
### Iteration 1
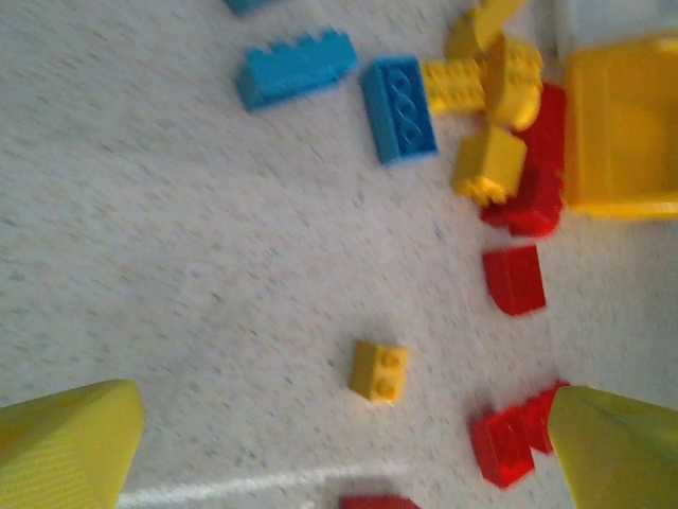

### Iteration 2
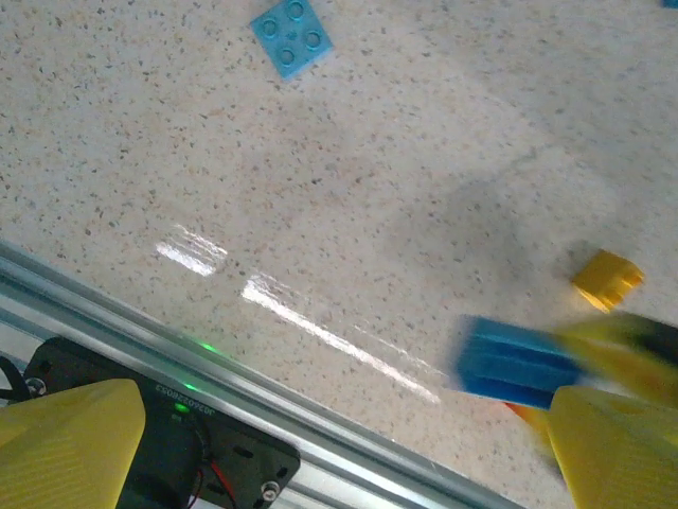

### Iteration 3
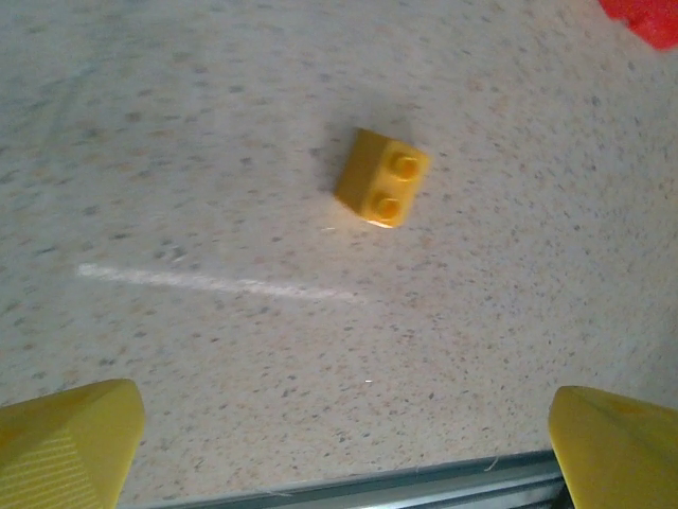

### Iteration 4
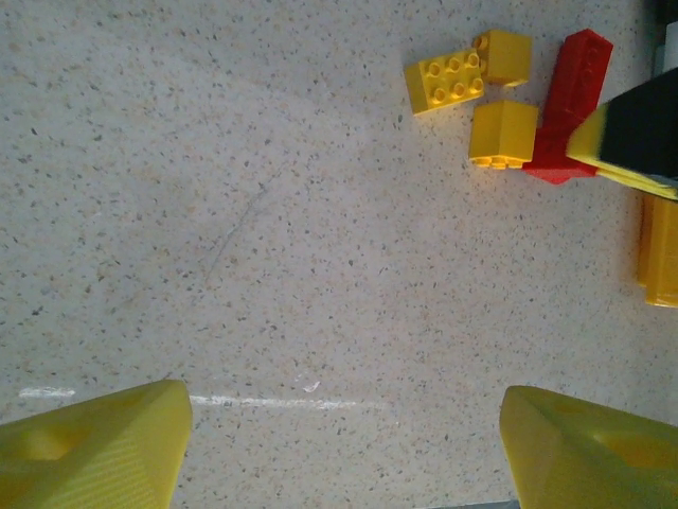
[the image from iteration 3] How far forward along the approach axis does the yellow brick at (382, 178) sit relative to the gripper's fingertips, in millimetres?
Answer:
81
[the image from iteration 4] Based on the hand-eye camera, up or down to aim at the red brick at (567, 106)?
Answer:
up
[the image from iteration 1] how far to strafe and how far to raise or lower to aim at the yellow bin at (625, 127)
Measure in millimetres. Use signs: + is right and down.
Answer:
[+253, -7]
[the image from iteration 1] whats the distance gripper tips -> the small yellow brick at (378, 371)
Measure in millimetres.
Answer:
144
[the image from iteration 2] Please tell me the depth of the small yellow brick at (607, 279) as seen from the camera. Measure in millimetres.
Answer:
266
